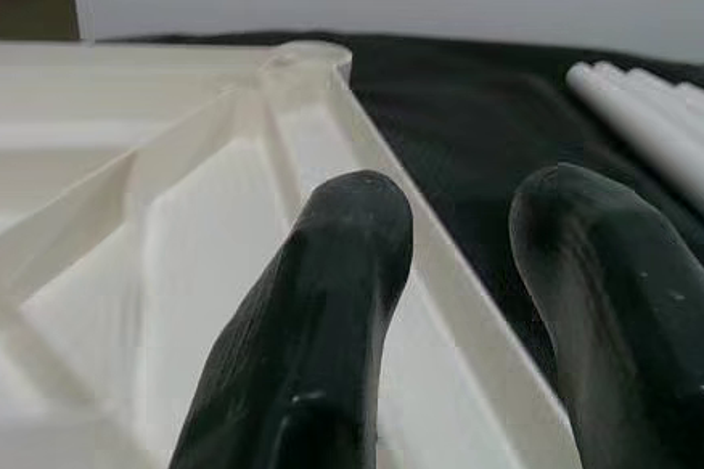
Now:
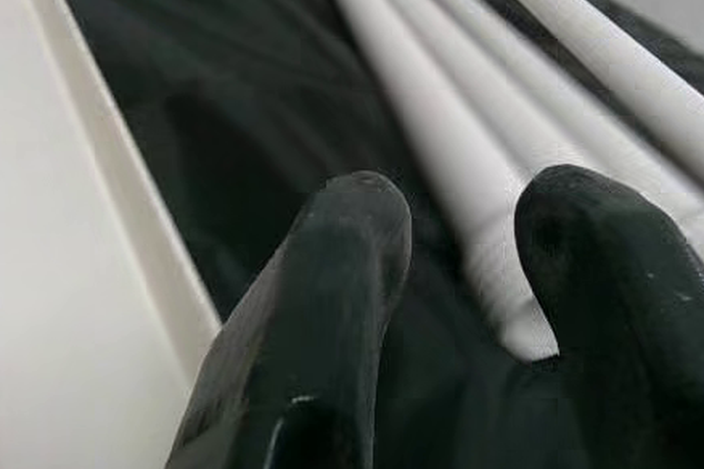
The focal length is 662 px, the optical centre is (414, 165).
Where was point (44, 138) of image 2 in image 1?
hidden
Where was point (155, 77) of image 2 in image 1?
[442, 185]
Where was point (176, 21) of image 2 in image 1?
[451, 143]
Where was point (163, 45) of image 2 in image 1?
[444, 162]
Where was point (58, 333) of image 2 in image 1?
[406, 362]
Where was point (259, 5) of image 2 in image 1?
[514, 127]
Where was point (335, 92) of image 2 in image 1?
hidden
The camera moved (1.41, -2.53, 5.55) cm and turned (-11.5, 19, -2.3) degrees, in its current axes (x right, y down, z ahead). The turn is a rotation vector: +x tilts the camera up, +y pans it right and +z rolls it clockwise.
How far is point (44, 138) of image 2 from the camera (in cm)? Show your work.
Match in image 1: hidden, so can't triangulate
Depth ~ 24.1 cm
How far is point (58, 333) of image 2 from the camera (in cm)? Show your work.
Match in image 1: (406, 362)
Lens distortion: small
With the camera's turn undone = (406, 362) rotated by (11.5, -19, 2.3) degrees = (176, 225)
Parallax in x = 176 - 58 = 118 px
Pixels from centre = 176 - 414 = -238 px
Depth = (focal length * move right - pixels from centre * move ahead) / parallax = (662 * 1.41 - (-238) * 5.55) / 118 = (933.42 - (-1320.9)) / 118 = 2254.32 / 118 = 19.1 cm
